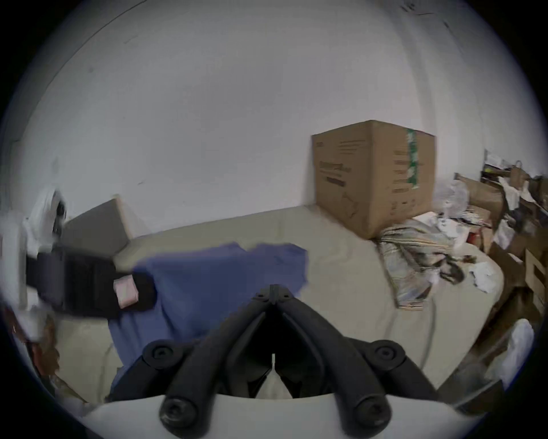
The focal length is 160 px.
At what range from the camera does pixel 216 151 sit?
37.13 inches

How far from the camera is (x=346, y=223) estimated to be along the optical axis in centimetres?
78.6

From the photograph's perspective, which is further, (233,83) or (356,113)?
(356,113)

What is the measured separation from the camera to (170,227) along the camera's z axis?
1.05m

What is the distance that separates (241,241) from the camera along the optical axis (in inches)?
30.24

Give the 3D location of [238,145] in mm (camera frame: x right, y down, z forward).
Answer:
(-228, -475, 959)

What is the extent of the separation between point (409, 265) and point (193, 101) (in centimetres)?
138.5

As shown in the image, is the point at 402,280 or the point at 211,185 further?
the point at 211,185

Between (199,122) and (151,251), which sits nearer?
(151,251)

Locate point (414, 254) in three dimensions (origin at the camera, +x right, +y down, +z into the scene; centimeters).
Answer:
(46.7, 11.5, 39.9)

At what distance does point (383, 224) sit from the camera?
0.61 meters

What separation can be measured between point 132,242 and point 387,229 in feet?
5.21

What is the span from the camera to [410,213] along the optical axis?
622mm

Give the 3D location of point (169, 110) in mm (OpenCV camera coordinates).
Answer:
(-695, -728, 770)

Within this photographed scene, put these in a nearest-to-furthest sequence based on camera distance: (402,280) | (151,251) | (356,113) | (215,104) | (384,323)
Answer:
(384,323)
(402,280)
(151,251)
(215,104)
(356,113)

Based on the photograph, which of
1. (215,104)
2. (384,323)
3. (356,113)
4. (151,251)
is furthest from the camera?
(356,113)

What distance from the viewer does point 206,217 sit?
1.08 metres

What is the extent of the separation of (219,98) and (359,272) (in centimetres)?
119.1

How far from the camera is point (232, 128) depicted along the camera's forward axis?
2.988ft

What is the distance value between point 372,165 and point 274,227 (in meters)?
0.57

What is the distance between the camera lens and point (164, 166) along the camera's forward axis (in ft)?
2.96

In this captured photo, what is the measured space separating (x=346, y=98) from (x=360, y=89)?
0.575 feet

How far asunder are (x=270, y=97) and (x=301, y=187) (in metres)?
0.67
